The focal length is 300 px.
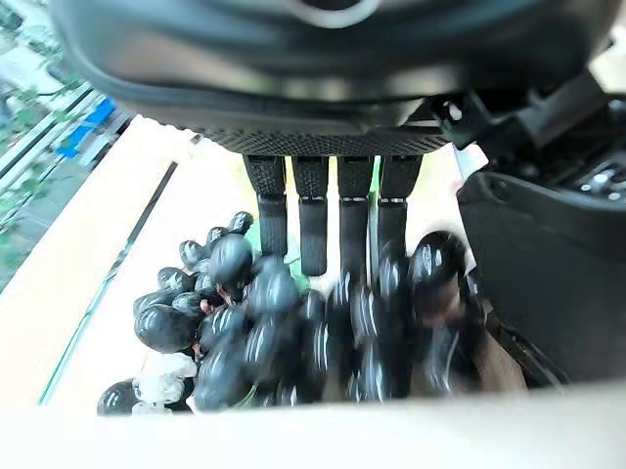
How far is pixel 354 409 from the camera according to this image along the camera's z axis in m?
0.084

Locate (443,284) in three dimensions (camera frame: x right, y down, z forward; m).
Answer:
(0.040, 0.014, 0.102)

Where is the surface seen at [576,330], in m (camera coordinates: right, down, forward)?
(0.054, 0.019, 0.064)

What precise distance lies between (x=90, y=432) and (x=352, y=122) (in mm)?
113

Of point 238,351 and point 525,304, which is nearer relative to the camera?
point 525,304

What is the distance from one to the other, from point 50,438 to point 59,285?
25.4cm

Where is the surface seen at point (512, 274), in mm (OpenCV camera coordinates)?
(45, 7, 74)

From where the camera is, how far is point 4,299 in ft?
0.820

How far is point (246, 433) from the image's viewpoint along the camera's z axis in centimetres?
8.1

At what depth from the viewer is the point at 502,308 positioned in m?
0.084

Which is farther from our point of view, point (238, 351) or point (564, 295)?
point (238, 351)

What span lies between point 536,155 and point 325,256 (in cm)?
9.1

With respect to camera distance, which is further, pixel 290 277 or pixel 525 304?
pixel 290 277

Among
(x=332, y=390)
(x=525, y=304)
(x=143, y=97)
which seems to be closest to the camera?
(x=143, y=97)

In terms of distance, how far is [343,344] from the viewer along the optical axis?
4.21 inches

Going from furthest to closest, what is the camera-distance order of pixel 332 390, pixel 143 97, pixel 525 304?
pixel 332 390 > pixel 525 304 > pixel 143 97

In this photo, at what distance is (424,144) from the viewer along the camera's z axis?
78 millimetres

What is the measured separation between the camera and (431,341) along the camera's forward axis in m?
0.102

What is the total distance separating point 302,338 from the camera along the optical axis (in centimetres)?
10.9

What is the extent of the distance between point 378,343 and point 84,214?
36.4cm

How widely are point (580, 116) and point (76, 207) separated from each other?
1.373 ft

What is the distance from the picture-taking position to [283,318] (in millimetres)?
108
